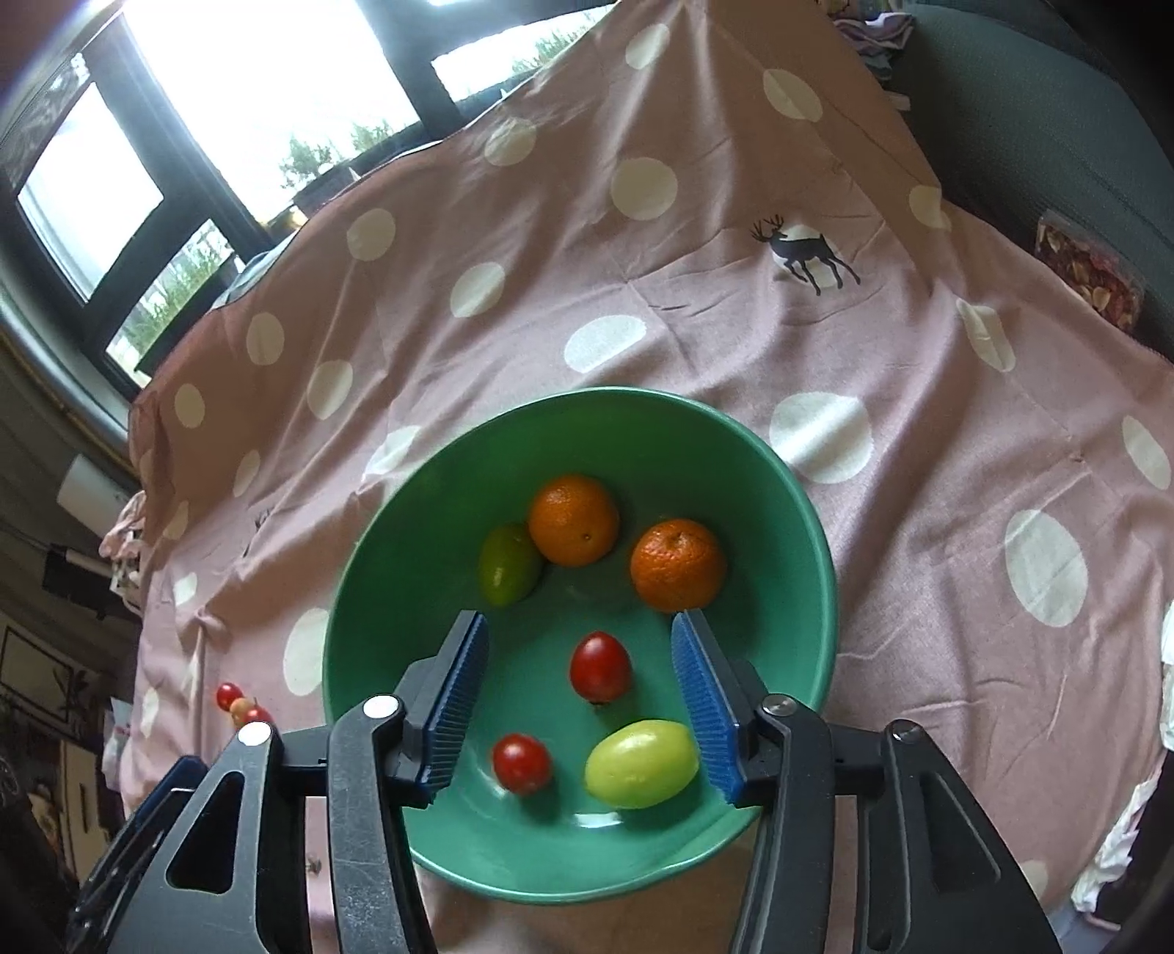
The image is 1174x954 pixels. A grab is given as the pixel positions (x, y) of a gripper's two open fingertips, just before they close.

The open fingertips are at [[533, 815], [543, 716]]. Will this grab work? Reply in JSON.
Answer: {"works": false, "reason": "blocked"}

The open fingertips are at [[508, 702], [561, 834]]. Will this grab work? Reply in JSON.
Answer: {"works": false, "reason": "blocked"}

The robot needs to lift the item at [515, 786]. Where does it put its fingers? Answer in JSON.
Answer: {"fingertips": [[504, 730], [584, 777]]}

